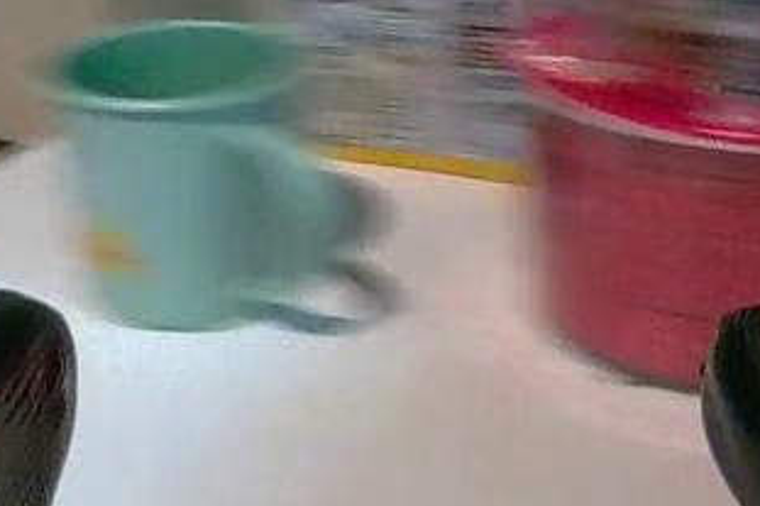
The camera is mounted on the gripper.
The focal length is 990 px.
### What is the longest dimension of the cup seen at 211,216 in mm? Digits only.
107

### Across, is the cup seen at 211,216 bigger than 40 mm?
yes

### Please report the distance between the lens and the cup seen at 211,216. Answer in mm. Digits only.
294

